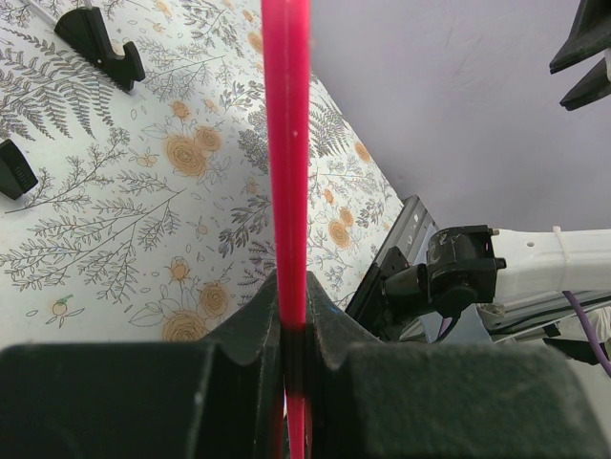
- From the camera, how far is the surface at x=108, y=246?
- 26.9 centimetres.
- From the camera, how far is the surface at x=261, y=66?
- 52.4 centimetres.
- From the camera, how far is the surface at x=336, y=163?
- 56.2 centimetres.
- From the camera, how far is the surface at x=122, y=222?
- 28.4 centimetres.
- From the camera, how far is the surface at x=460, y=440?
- 2.9 centimetres.
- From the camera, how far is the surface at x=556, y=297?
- 66.3 centimetres.
